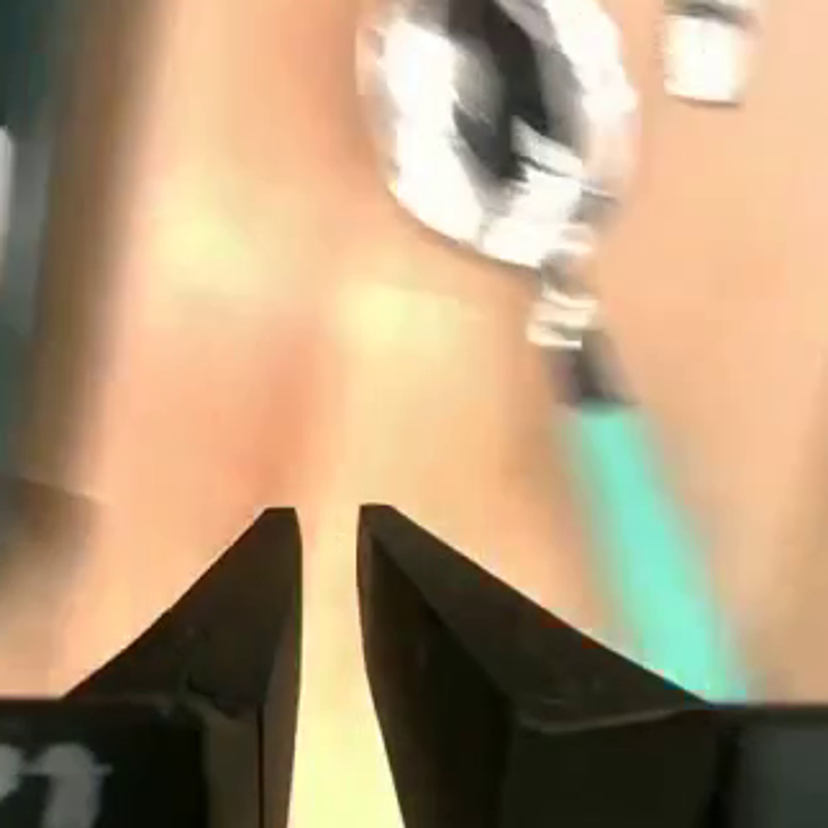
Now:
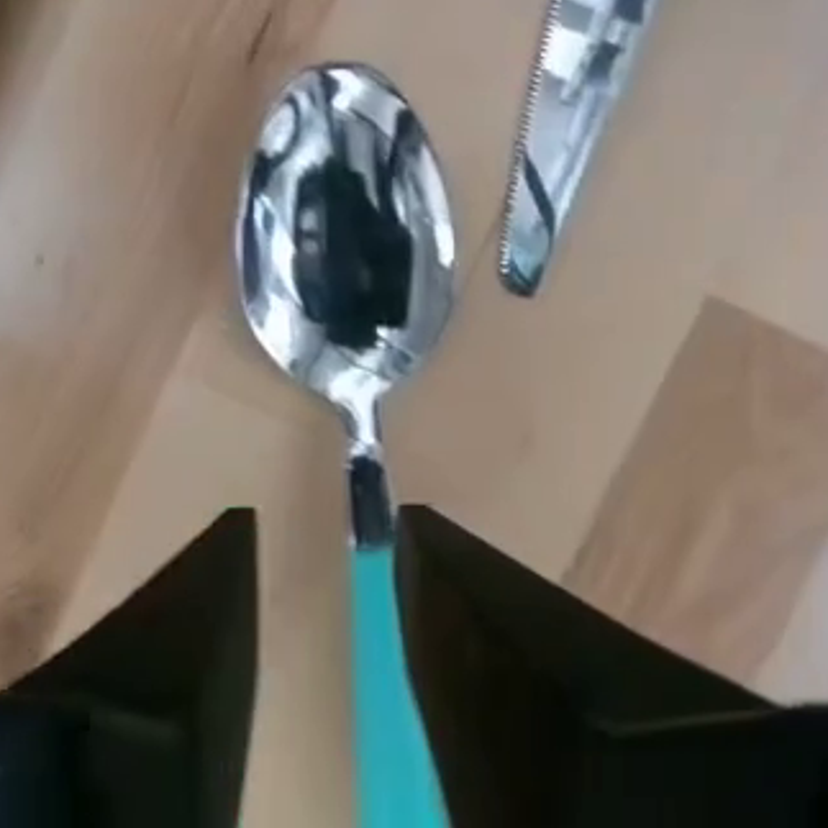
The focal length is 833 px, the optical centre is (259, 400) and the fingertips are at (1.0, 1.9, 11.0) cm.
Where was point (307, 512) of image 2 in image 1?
[524, 391]
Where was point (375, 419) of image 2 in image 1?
[582, 273]
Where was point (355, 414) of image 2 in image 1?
[556, 273]
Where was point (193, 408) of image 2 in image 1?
[389, 314]
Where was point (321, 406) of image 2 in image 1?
[516, 275]
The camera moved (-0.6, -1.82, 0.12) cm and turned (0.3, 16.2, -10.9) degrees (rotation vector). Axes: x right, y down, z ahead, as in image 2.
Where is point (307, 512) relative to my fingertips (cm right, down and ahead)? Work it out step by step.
Match in image 1: (524, 391)
Lens distortion: small
Corrected for the turn = (524, 391) rotated by (-0.3, -16.2, 10.9) degrees = (278, 422)
Disparity in y = 422 - 512 = -90 px
Pixels from centre = 422 - 400 = 22 px
Depth = (focal length × move down - pixels from centre × move ahead) / disparity = (833 × (-1.82) - 22 × 0.12) / (-90) = (-1516.06 - 2.64) / (-90) = -1518.7 / (-90) = 16.9 cm
Right of the camera = (x - centre x) × depth / focal length = (307 - 259) × 16.9 / 833 = 1.0 cm
Down from the camera = (y - centre y) × depth / focal length = (512 - 400) × 16.9 / 833 = 2.3 cm
From the fingertips = (right, down, depth) - fingertips = (1.0, 2.3, 16.9) - (1.0, 1.9, 11.0) = (0.0, 0.4, 5.9) cm
Between the fingers? no
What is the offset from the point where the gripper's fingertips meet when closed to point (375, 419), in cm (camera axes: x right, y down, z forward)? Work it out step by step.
Match in image 1: (582, 273)
Lens distortion: small
Corrected for the turn = (582, 273) rotated by (-0.3, -16.2, 10.9) degrees = (349, 323)
Disparity in y = 323 - 419 = -96 px
Pixels from centre = 323 - 400 = -77 px
Depth = (focal length × move down - pixels from centre × move ahead) / disparity = (833 × (-1.82) - (-77) × 0.12) / (-96) = (-1516.06 - (-9.24)) / (-96) = -1506.82 / (-96) = 15.7 cm
Right of the camera = (x - centre x) × depth / focal length = (375 - 259) × 15.7 / 833 = 2.2 cm
Down from the camera = (y - centre y) × depth / focal length = (419 - 400) × 15.7 / 833 = 0.4 cm
From the fingertips = (right, down, depth) - fingertips = (2.2, 0.4, 15.7) - (1.0, 1.9, 11.0) = (1.2, -1.5, 4.7) cm
Between the fingers? no
